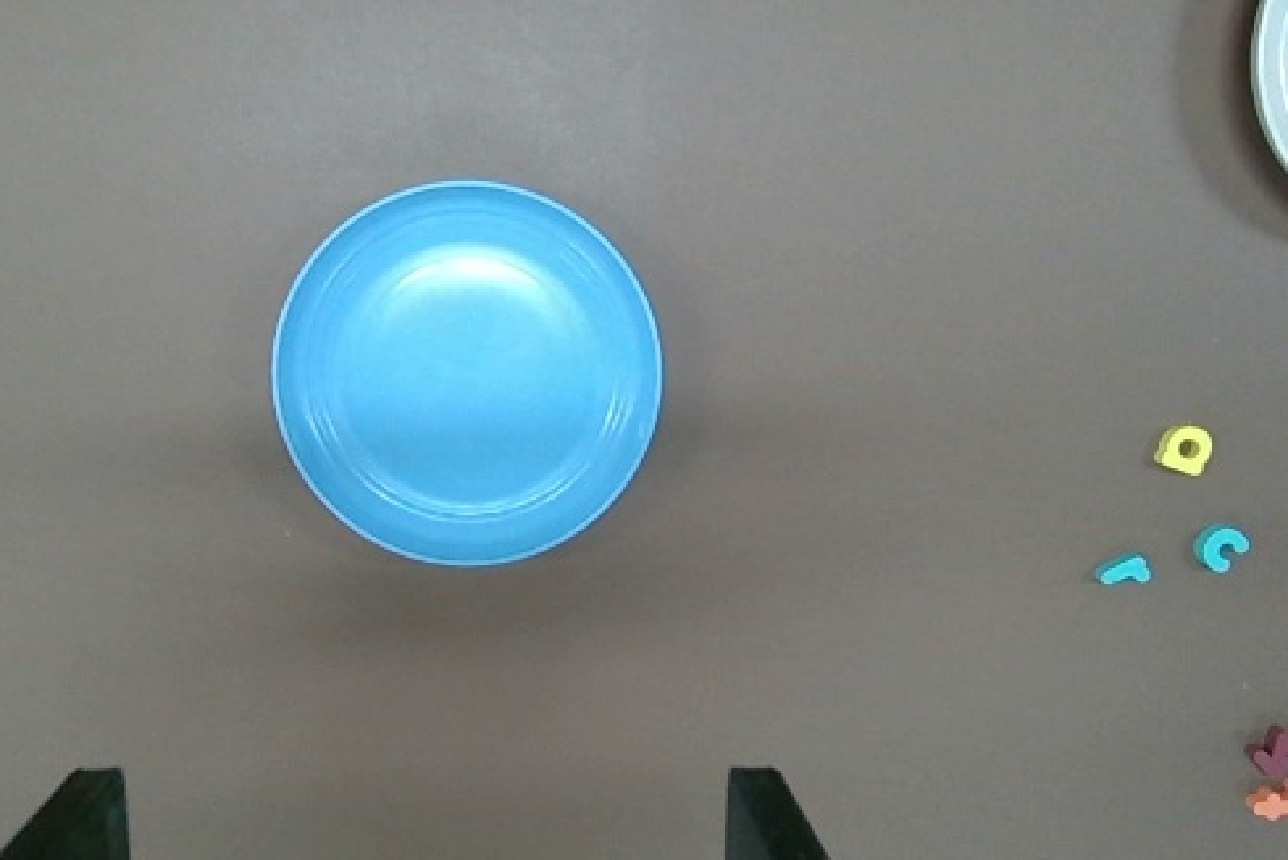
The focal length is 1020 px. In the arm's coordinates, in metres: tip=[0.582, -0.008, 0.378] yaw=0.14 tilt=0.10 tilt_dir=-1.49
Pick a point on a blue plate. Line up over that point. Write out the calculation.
Blue plate: pixel (466, 369)
Spot straight below the gripper: (479, 386)
Error right in the image ≈ -0.007 m
Error up in the image ≈ 0.010 m
Image right, in the arm's axes = (cos(yaw), sin(yaw)) = (cos(0.14), sin(0.14)) = (0.990, 0.140)
Image up, in the arm's axes = (-sin(yaw), cos(yaw)) = (-0.140, 0.990)
Move = error right × image right + error up × image up = -0.007 × (0.990, 0.140) + 0.010 × (-0.140, 0.990) = (-0.008, 0.009) m
Target = tip + move = (0.582, -0.008) + (-0.008, 0.009) = (0.574, 0.001) m
Distance to move = √((-0.008)² + 0.009²) = 0.012 m
Already lined up (within 0.02 m)? 0.012 < 0.02, so yes
